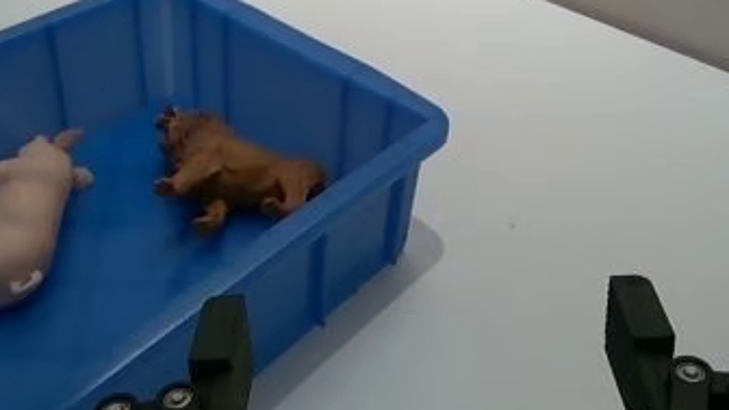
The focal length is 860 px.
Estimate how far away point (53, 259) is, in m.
0.352
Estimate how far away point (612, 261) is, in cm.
39.1
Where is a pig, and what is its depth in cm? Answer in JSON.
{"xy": [7, 222], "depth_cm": 32.8}
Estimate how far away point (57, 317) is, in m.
0.330
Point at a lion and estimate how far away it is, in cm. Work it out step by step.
Pixel: (233, 170)
Opposite edges: (207, 231), (249, 138)
Size in the image = √((249 - 207)² + (231 - 138)²) = 102 px
True size ≈ 4.6 cm
Distance = focal length · true size / size in the image = 860 · 4.6 / 102 = 38.8 cm
